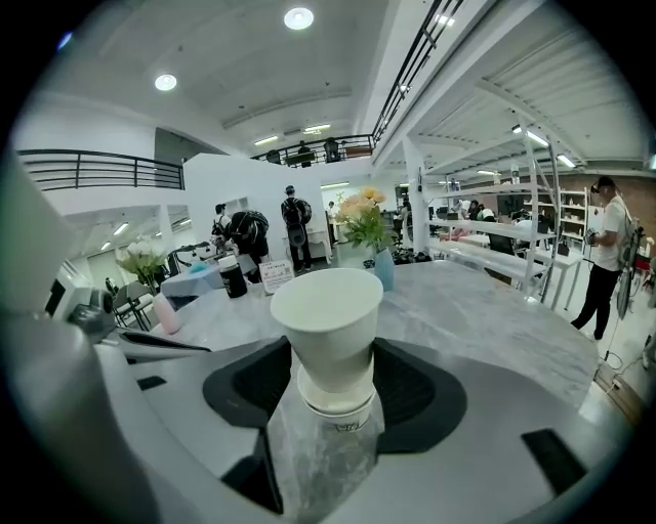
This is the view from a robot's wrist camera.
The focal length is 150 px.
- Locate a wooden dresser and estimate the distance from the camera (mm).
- No wooden dresser visible
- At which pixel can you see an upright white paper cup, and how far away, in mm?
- [328, 312], 71 millimetres
